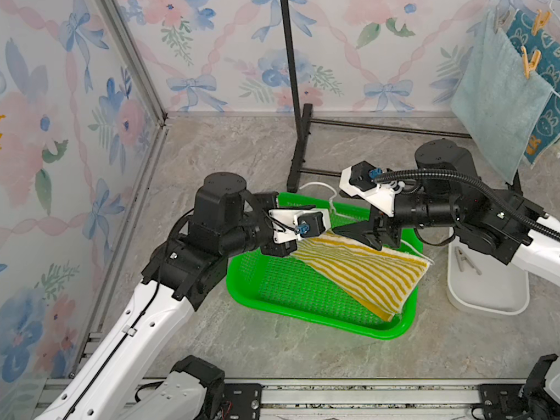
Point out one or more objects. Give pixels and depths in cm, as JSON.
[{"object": "teal patterned towel", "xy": [541, 46], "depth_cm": 85.3}]
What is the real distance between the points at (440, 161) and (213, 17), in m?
0.757
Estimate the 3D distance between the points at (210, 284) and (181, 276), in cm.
3.7
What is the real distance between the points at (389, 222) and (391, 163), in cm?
54.5
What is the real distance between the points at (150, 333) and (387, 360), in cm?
51.7
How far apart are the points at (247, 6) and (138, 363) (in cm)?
81.5
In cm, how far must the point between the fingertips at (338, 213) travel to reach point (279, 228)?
10.0
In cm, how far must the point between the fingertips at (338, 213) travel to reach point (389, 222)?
10.6
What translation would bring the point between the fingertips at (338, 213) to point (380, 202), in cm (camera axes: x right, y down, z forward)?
5.7, -2.7, -9.3
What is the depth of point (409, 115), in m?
1.264
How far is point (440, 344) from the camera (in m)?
0.830
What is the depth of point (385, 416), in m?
0.752
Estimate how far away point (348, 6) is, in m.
1.008
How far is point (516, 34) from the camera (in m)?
0.916
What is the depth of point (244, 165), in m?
1.121
